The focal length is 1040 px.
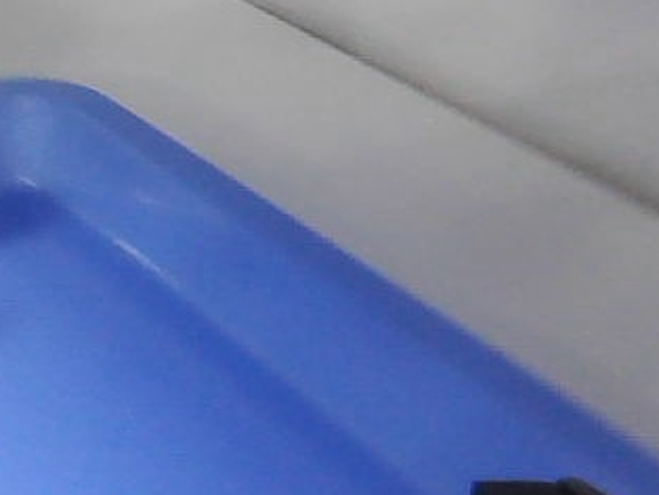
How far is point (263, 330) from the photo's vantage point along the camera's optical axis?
0.280 m

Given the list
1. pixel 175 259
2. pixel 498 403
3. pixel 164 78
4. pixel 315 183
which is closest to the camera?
pixel 498 403

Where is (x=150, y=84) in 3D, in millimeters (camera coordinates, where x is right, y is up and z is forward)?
(-72, 65, 417)

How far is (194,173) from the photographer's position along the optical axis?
1.006 ft

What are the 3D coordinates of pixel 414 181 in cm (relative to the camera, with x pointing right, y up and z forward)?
(3.0, 2.4, 38.4)

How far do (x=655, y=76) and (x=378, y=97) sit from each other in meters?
0.114

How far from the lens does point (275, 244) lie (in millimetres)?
284

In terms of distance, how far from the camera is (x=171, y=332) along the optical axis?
28.6 cm

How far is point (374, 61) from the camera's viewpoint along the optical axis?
44.7 centimetres

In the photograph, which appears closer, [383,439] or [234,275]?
[383,439]

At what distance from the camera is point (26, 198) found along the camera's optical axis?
0.324 metres

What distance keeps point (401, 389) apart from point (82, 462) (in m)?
0.079

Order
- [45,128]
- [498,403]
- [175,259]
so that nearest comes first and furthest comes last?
[498,403]
[175,259]
[45,128]

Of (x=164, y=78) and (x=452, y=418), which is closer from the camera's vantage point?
(x=452, y=418)

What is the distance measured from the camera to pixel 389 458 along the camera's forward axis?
0.842 feet

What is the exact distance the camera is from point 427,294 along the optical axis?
0.327 meters

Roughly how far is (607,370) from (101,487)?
0.152m

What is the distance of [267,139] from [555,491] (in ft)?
0.973

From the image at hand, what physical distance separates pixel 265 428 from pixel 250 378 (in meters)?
0.018

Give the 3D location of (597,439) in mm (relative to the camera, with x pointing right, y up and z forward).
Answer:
(59, -43, 243)

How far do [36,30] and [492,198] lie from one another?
0.208 m

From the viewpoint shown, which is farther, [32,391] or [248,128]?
[248,128]

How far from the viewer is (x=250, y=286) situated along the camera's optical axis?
283 millimetres
